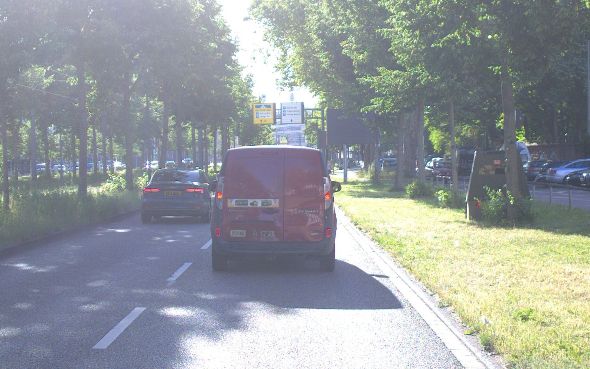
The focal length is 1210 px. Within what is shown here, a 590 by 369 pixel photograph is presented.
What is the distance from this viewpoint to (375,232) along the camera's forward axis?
2641cm

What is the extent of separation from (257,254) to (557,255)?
5.42 meters

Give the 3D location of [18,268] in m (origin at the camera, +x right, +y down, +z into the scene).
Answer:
(-4.08, 1.23, 17.89)

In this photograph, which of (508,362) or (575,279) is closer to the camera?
(508,362)

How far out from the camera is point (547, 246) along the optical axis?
20609 mm

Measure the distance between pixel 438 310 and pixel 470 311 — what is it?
0.95 metres

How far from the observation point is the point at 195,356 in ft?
32.0

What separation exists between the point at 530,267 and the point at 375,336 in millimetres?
6569

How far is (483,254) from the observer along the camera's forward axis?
1950 centimetres

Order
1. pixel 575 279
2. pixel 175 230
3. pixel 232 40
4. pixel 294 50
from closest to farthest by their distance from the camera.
pixel 575 279 → pixel 175 230 → pixel 232 40 → pixel 294 50

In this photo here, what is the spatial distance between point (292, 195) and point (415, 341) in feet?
18.4

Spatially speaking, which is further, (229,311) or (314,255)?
(314,255)

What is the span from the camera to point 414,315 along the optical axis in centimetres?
1251

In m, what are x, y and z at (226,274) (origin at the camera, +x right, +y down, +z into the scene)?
(-0.92, 1.20, 16.37)

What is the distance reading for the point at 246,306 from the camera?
42.9 feet

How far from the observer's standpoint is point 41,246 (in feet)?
70.4

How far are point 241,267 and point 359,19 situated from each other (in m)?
30.5

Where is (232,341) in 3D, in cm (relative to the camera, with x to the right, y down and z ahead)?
(-54, 136, 1051)

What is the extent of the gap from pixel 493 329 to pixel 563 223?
55.5ft

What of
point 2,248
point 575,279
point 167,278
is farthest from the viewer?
point 2,248

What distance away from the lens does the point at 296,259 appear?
1596cm

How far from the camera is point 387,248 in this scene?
2201 cm

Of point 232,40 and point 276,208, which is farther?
point 232,40
